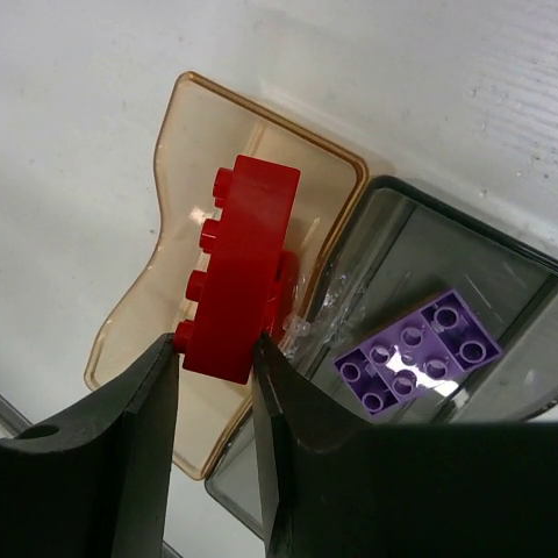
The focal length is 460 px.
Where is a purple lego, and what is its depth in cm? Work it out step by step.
Pixel: (441, 342)
Edges: (356, 394), (478, 321)
Size in the image = √((478 − 356)² + (394 − 321)²) = 142 px
Real size ≈ 6.0 cm
Depth = focal length × real size ÷ size in the image = 460 × 6.0 ÷ 142 = 19.4 cm
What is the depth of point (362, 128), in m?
0.20
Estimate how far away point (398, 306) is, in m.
0.21
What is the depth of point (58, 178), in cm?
30.2
